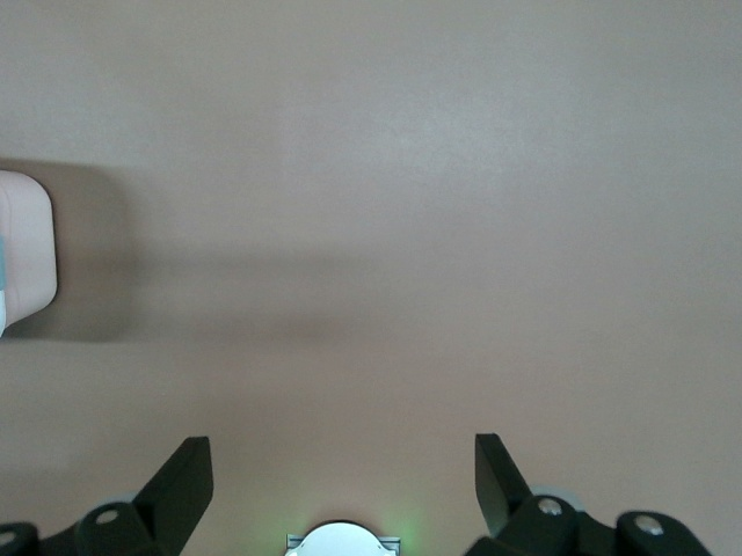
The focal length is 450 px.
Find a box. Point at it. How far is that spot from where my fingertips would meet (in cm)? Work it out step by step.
Where the fingertips would meet: pixel (344, 443), depth ≈ 16.4 cm
Box: pixel (23, 249), depth ≈ 55.1 cm
Ahead = object depth - fingertip depth = 55.1 - 16.4 = 38.7 cm
Right of the fingertips ≈ -42.4 cm
Down from the fingertips ≈ -9.7 cm
Straight-line distance = sqrt(ahead^2 + right^2 + down^2) = sqrt(38.7^2 + (-42.4)^2 + (-9.7)^2) = 58.2 cm
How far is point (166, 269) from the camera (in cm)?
64.3
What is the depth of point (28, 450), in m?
0.701
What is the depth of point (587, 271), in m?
0.643
